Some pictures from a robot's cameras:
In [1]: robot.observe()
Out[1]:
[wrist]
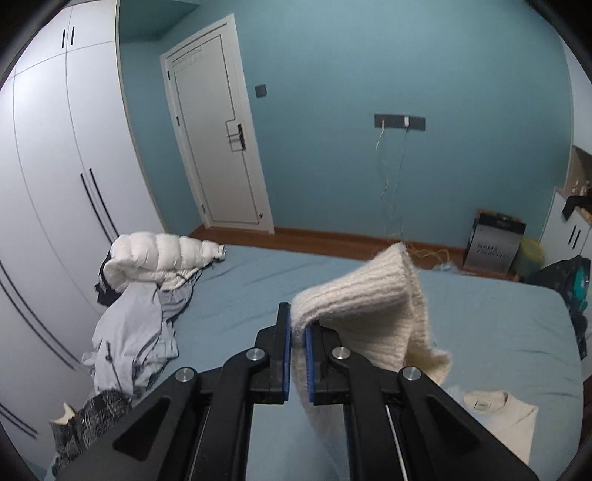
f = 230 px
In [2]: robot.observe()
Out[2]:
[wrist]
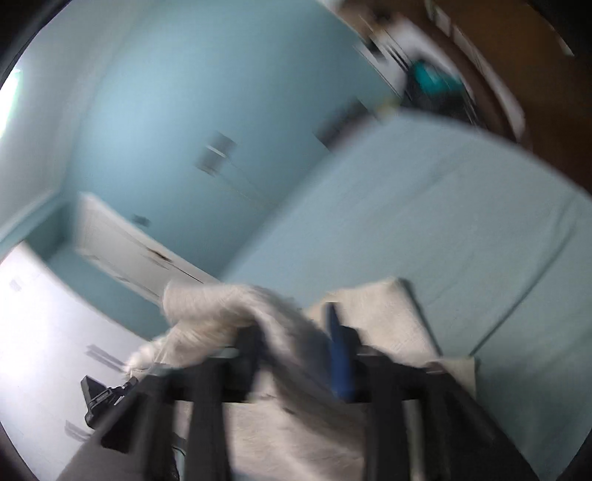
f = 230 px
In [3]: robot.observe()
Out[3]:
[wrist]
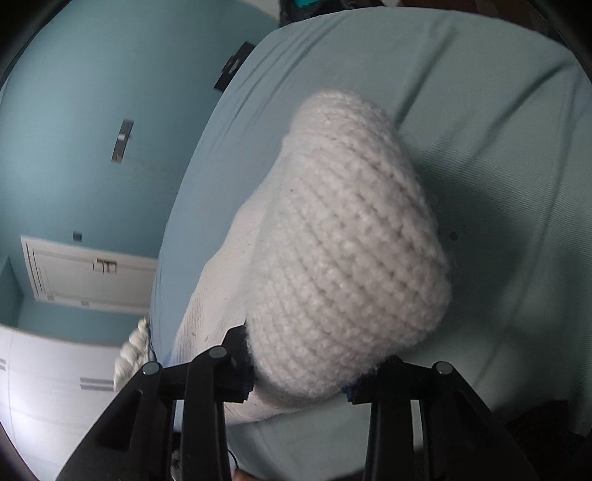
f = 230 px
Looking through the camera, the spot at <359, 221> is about 65 mm away.
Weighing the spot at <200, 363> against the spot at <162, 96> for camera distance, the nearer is the spot at <200, 363>.
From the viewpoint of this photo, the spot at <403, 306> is 66 mm away.
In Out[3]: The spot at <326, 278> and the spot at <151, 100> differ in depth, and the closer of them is the spot at <326, 278>.
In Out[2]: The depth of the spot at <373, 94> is 1375 mm.
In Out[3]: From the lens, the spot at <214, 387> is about 64 mm away.
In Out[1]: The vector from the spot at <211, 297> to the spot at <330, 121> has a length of 1248 mm.
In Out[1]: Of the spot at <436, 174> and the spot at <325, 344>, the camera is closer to the spot at <325, 344>.
